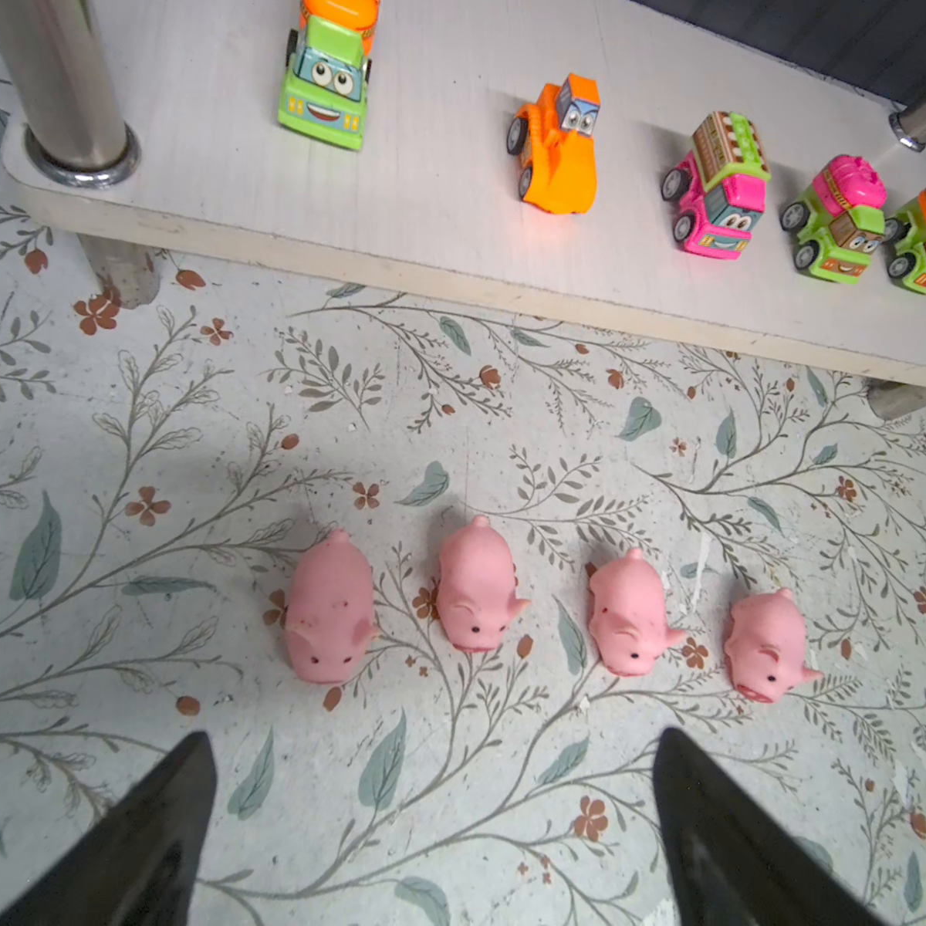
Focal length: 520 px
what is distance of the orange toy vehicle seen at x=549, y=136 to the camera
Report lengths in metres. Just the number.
0.20
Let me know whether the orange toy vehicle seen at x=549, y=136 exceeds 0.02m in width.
yes
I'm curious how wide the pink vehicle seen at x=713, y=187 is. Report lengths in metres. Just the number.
0.04
